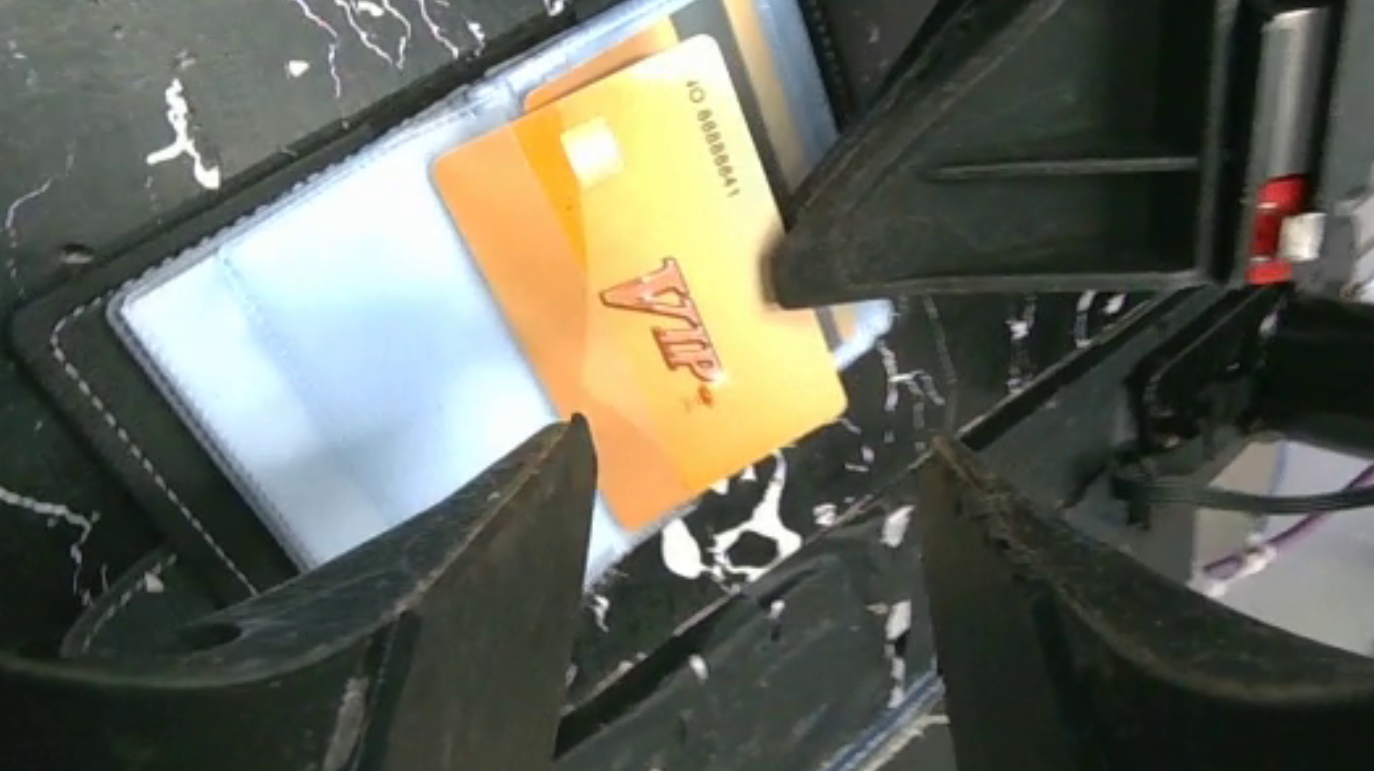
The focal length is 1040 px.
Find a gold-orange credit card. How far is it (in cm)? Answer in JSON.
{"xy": [614, 214], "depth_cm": 18.9}
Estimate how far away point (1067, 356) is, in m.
0.333
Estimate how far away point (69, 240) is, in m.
0.141
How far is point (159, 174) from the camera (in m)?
0.147
